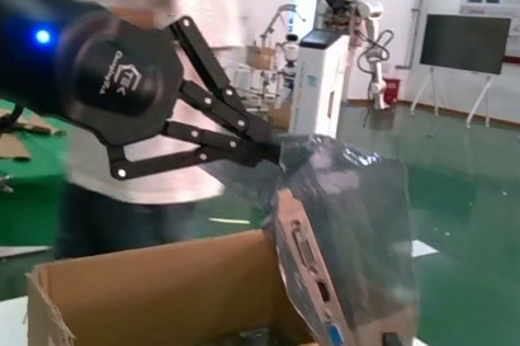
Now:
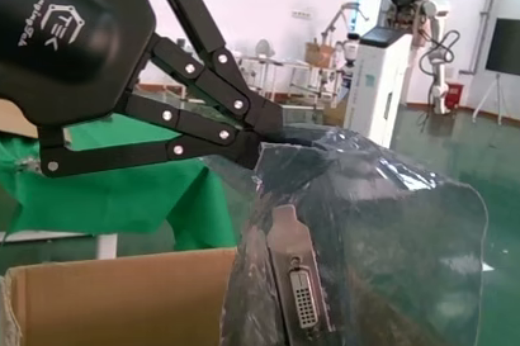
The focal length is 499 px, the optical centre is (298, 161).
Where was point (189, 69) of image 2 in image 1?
[207, 101]
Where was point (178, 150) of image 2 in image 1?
[203, 156]
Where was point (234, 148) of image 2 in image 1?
[238, 153]
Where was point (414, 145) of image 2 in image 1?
[358, 139]
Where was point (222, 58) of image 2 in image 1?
[228, 92]
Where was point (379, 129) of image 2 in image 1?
[324, 127]
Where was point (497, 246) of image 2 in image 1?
[440, 230]
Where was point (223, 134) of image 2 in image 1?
[232, 144]
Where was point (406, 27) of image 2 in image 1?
[343, 28]
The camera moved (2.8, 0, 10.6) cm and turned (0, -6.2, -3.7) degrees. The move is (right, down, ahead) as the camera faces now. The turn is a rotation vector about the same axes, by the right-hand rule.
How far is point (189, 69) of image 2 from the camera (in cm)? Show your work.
Same point in image 1: (207, 101)
Lens distortion: small
With the camera's turn undone = (207, 101) rotated by (0, 6.2, 3.7) degrees = (266, 98)
Parallax in x = 266 - 189 = 77 px
Pixels from centre = 266 - 298 = -32 px
Depth = (focal length * move right - pixels from centre * move ahead) / parallax = (499 * 2.8 - (-32) * 10.6) / 77 = (1397.2 - (-339.2)) / 77 = 1736.4 / 77 = 22.6 cm
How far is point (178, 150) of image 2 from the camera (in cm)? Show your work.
Same point in image 1: (203, 156)
Lens distortion: small
With the camera's turn undone = (203, 156) rotated by (0, 6.2, 3.7) degrees = (259, 152)
Parallax in x = 259 - 178 = 81 px
Pixels from centre = 259 - 298 = -39 px
Depth = (focal length * move right - pixels from centre * move ahead) / parallax = (499 * 2.8 - (-39) * 10.6) / 81 = (1397.2 - (-413.4)) / 81 = 1810.6 / 81 = 22.4 cm
